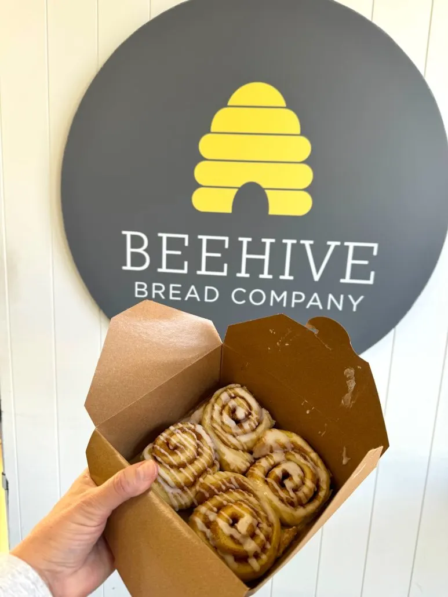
Measured from the camera, the box flap tab seen at 316,372 is 50.3 cm away.
Measured from the camera, the cinnamon roll seen at 236,524 is 47.2 cm away.
The actual distance between the box flap tab seen at 316,372 and the cinnamon roll seen at 236,524 is close to 13.2 cm.
Depth-wise, the point at 407,194 exceeds the point at 292,368 by 23.0 cm.
The point at 275,490 appears at a camera distance of 50.5 cm.
The camera is separated from the point at 286,335 by 51.1 cm.
